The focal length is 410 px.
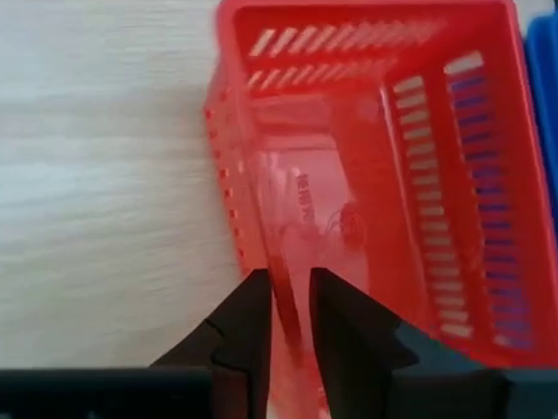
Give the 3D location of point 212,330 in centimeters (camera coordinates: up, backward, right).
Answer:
(-2.1, -7.0, -1.2)

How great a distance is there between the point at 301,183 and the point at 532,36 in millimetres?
99

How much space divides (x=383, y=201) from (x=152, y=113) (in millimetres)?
101

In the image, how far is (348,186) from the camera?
0.17 metres

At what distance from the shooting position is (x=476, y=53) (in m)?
0.15

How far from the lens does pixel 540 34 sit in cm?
15.3

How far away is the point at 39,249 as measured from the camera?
0.12 meters

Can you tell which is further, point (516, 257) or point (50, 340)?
point (516, 257)

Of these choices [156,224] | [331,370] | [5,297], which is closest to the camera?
[331,370]

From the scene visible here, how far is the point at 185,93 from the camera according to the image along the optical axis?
148mm

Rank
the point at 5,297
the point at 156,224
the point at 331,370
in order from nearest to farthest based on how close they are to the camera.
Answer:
the point at 331,370
the point at 5,297
the point at 156,224

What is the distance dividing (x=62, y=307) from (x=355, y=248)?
0.367ft

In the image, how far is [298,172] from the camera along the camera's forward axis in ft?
0.54

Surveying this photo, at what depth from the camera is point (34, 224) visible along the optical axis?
0.12m

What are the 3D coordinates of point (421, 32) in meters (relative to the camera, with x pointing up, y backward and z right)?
(0.061, -0.145, 0.049)

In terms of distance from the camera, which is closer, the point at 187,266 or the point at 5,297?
the point at 5,297

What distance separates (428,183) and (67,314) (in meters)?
0.15

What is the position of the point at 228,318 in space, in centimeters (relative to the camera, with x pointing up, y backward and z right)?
(-2.0, -7.5, -0.9)

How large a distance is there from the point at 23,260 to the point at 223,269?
6.7cm

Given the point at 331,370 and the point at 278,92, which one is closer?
the point at 331,370

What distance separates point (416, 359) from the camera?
62 mm

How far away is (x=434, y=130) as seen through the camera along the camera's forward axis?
0.17 metres

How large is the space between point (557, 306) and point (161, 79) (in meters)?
0.16
